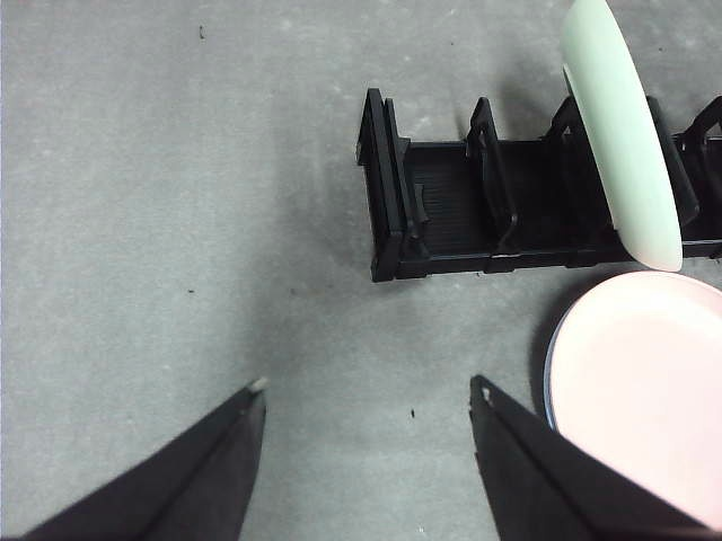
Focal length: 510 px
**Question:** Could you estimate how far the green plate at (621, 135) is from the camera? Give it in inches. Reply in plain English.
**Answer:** From the viewpoint of this photo, the green plate at (621, 135) is 11.3 inches away.

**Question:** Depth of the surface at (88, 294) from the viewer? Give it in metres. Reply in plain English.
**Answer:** Along the camera's viewing axis, the surface at (88, 294) is 0.366 metres out.

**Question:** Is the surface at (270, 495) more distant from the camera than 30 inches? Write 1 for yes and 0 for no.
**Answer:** 0

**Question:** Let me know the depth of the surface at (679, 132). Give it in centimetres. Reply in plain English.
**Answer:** The distance between the lens and the surface at (679, 132) is 49.4 centimetres.

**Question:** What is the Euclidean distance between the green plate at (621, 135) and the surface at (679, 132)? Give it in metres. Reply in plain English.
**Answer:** The estimated distance from the surface at (679, 132) to the green plate at (621, 135) is 0.266 metres.

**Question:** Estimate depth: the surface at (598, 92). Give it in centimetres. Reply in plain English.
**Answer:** The depth of the surface at (598, 92) is 29.9 centimetres.

